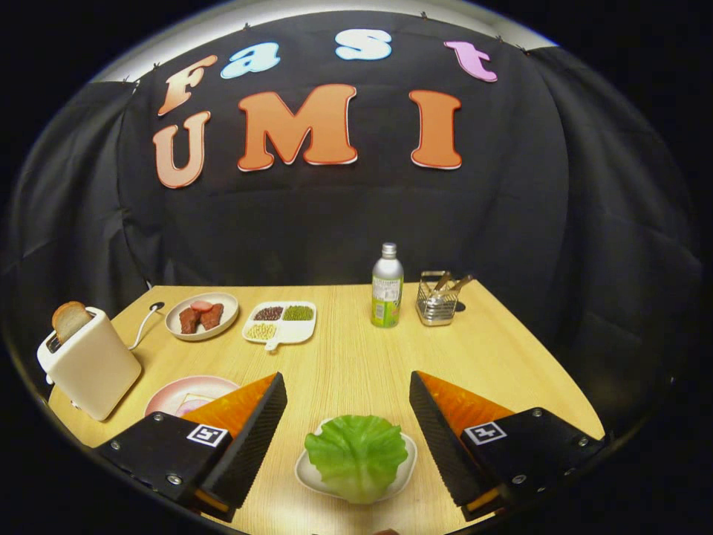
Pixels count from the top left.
Compute the norm of the vector from point (x=504, y=200) to point (x=499, y=374). Measure in meters.
0.636 m.
depth from camera for point (x=510, y=328)
Measure in meters.
0.465 m.
Point (x=224, y=364) to point (x=402, y=270), how far, in meters?
0.414 m.
